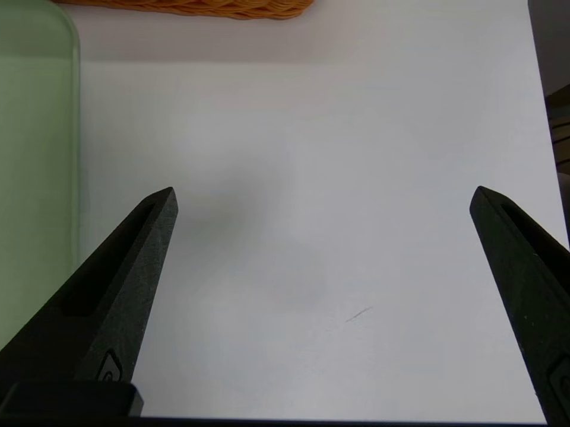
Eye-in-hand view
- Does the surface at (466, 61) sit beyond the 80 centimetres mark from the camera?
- no
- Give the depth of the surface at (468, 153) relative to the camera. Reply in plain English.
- It's about 33.4 centimetres away.
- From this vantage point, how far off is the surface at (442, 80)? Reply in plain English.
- Looks like 34.3 centimetres.
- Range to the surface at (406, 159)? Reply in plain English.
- That's 32.3 centimetres.
